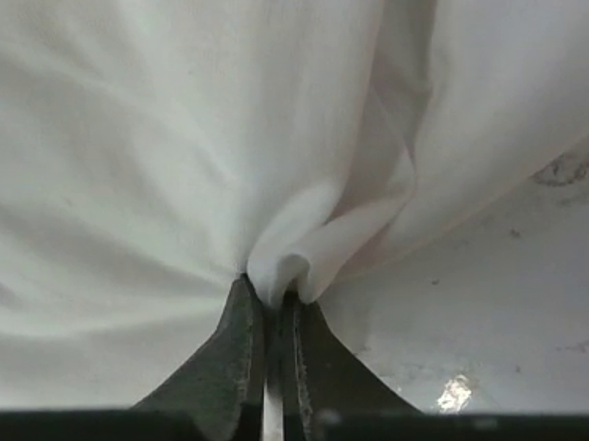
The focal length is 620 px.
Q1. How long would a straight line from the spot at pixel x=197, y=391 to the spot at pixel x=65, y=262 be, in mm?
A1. Around 84 millimeters.

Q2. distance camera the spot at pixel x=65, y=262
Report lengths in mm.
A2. Approximately 154 millimeters.

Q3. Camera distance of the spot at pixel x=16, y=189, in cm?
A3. Looks like 15.1 centimeters.

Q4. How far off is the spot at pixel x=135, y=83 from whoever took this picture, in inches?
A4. Close to 5.2 inches.

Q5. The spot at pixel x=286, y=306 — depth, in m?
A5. Somewhere near 0.124 meters.

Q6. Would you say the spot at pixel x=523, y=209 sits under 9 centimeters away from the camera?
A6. no

